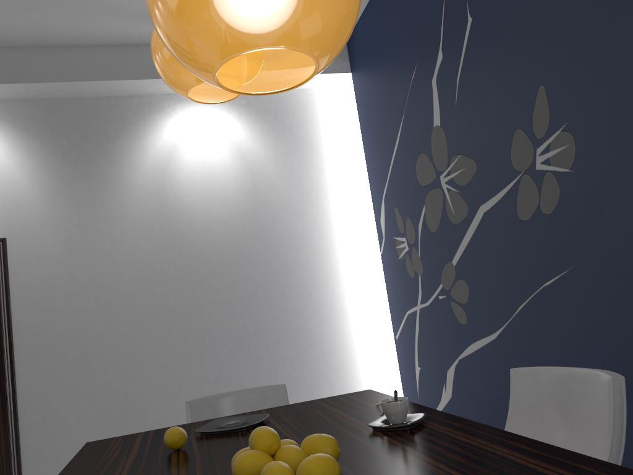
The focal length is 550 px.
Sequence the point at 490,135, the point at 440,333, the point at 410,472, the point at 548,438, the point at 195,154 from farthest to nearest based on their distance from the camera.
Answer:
the point at 195,154 > the point at 440,333 > the point at 490,135 > the point at 548,438 > the point at 410,472

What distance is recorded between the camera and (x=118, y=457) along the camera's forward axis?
1.68m

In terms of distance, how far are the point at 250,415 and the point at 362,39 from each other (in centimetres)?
350

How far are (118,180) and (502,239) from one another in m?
3.16

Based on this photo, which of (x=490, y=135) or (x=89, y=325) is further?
(x=89, y=325)

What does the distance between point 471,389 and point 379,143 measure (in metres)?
2.05

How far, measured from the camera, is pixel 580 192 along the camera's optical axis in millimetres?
2345

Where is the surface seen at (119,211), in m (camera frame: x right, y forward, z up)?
(-1.63, 4.55, 0.21)

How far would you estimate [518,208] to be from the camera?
277 cm

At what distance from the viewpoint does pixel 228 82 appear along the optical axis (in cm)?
102

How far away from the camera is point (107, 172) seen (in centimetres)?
458

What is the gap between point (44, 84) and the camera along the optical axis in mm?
4312

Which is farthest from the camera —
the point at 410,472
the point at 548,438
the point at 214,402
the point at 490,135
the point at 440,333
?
the point at 440,333

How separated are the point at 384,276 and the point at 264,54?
3.70 metres

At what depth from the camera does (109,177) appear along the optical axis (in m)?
4.57

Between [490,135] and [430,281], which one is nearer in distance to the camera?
[490,135]

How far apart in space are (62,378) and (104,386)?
12.5 inches

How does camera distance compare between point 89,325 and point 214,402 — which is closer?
point 214,402

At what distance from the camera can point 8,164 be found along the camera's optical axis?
4407 millimetres

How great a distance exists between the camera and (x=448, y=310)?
362 centimetres

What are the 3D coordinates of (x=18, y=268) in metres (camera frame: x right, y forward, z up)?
(-2.33, 4.30, -0.24)

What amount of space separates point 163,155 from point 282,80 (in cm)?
389

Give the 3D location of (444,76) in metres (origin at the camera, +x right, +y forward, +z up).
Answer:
(0.78, 3.34, 0.98)
